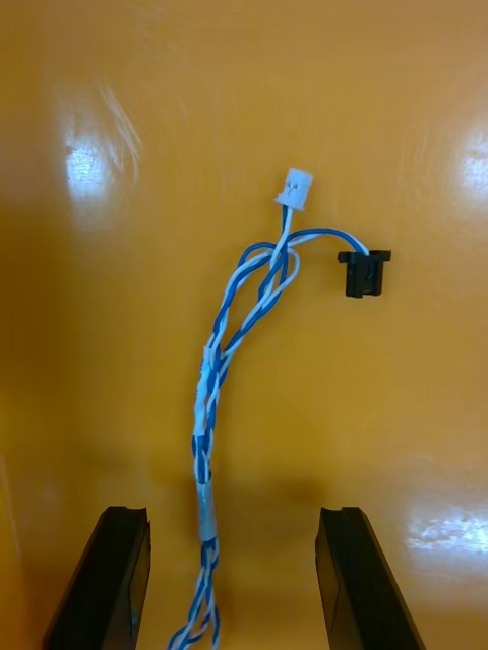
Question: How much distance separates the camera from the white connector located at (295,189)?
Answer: 9.0 cm

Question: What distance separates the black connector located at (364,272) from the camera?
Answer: 9.1 cm

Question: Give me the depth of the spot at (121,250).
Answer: 10.2 cm

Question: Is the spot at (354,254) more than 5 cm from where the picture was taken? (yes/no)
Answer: yes

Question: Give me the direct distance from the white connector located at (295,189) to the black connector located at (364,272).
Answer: 2.4 cm

